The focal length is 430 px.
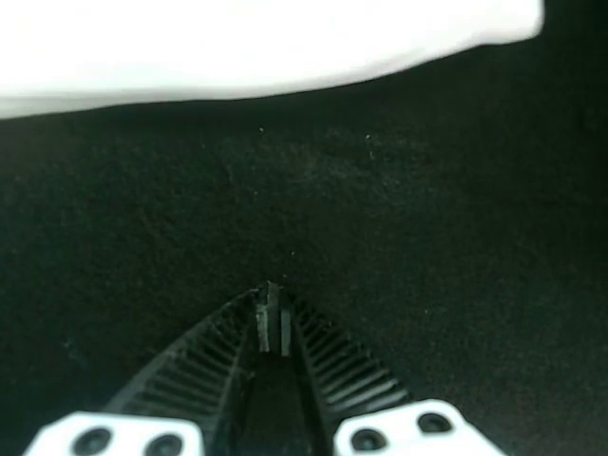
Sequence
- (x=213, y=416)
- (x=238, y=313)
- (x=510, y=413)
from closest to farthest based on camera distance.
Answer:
1. (x=213, y=416)
2. (x=238, y=313)
3. (x=510, y=413)

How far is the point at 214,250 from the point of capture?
0.460ft

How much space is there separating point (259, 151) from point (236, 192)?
1.6 centimetres

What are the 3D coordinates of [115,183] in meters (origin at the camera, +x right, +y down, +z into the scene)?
(-0.061, -0.014, 0.132)

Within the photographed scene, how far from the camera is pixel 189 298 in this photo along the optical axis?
135 millimetres

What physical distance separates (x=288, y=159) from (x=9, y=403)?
11.4 cm

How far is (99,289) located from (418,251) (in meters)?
0.104

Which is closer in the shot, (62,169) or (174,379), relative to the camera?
(174,379)

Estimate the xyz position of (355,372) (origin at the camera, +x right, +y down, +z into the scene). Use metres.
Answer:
(0.009, 0.032, 0.094)

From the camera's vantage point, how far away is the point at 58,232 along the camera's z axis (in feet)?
0.423

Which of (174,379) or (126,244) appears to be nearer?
(174,379)

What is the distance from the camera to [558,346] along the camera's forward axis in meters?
0.155

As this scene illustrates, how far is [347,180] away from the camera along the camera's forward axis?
0.146 m

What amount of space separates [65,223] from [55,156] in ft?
0.066

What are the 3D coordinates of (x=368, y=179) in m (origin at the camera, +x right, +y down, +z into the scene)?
(0.018, -0.017, 0.147)

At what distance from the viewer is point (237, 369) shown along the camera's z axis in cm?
9.5

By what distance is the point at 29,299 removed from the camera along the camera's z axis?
12.8 centimetres

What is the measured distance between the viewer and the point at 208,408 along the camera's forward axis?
0.273 feet

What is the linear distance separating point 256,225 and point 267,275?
0.056 feet

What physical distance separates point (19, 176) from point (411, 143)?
123 millimetres

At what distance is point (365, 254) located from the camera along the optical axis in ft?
0.484

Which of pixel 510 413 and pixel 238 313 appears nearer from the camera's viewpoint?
pixel 238 313

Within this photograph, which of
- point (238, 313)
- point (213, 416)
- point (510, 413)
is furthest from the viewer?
point (510, 413)
